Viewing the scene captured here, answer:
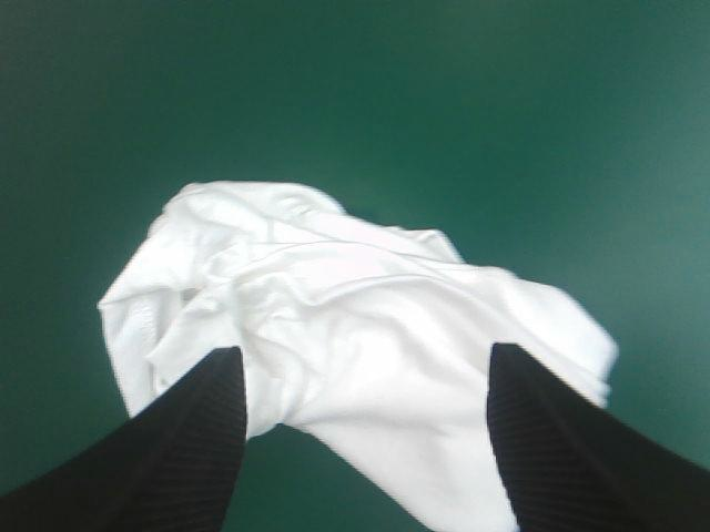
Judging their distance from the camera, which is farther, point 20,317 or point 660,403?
point 20,317

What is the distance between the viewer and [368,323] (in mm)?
295

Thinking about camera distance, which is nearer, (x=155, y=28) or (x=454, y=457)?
(x=454, y=457)

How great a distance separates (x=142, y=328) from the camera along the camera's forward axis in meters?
0.325

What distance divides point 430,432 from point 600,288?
0.109 m

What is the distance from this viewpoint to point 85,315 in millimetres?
403

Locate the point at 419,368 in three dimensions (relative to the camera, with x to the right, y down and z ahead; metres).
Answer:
(0.034, 0.066, 0.283)

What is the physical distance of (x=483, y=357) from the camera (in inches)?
10.68

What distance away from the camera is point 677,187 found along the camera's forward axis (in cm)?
24.9

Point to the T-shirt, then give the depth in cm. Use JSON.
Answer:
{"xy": [332, 317], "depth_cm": 30.0}

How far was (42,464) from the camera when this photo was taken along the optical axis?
1.295 feet

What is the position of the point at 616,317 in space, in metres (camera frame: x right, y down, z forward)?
(0.120, 0.035, 0.252)

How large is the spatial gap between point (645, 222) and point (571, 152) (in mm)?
47

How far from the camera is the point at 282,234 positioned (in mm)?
318

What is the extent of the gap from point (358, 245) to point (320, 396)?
8.4 cm

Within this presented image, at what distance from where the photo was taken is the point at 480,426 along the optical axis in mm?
269

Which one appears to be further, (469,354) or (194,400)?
(469,354)

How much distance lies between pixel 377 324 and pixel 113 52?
0.313 metres
